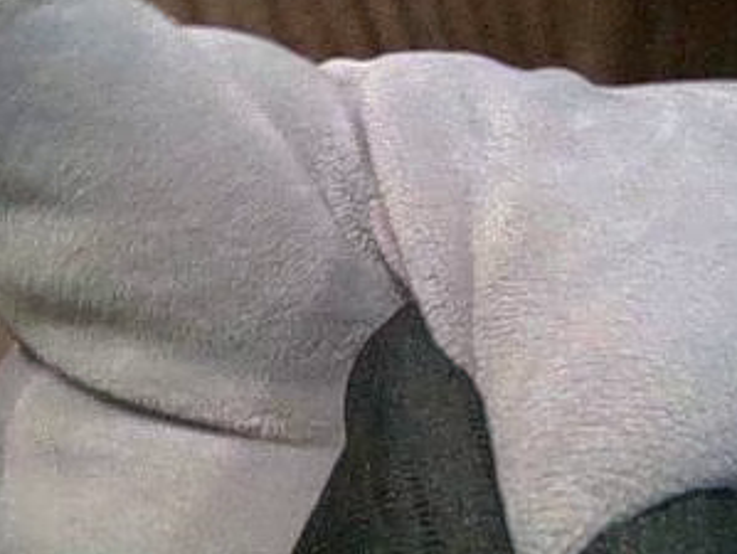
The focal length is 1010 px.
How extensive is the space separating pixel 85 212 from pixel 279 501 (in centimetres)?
3.5

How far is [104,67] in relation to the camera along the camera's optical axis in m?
0.09

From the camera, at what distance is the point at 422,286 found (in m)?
0.09

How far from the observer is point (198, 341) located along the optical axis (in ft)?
0.34

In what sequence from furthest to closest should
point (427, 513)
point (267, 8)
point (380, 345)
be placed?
point (267, 8), point (380, 345), point (427, 513)

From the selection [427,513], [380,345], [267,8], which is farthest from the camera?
[267,8]

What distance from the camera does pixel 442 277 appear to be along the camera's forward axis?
9.1cm

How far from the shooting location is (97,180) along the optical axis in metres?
0.09

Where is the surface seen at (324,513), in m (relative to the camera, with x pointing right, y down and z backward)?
(-0.003, 0.017, -0.070)

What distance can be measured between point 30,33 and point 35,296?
0.03 m

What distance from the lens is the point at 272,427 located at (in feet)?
0.35

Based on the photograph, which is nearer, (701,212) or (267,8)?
(701,212)

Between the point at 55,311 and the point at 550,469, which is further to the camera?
the point at 55,311

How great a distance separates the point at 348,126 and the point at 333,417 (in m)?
0.03

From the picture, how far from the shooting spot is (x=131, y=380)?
0.348ft

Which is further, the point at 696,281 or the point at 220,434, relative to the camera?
the point at 220,434

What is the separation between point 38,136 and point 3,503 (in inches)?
1.88

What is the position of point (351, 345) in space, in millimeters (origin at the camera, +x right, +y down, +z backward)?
(-2, 7, -103)

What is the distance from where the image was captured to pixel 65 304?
102mm

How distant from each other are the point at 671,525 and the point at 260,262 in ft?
0.16

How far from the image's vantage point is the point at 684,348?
72 mm

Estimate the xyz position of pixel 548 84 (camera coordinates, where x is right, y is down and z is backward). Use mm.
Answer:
(21, -22, -114)
